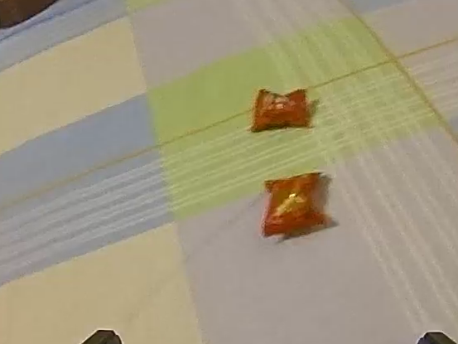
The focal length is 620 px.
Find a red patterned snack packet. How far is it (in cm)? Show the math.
Pixel: (291, 213)
Opposite edges: (288, 178), (296, 233)
Size in the image = √((296 − 288)² + (233 − 178)²) = 56 px
True size ≈ 3.3 cm
Distance from the camera = focal length × true size / size in the image = 620 × 3.3 / 56 = 36.5 cm
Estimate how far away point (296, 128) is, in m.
0.403
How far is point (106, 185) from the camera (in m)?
0.419
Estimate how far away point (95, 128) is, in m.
0.468
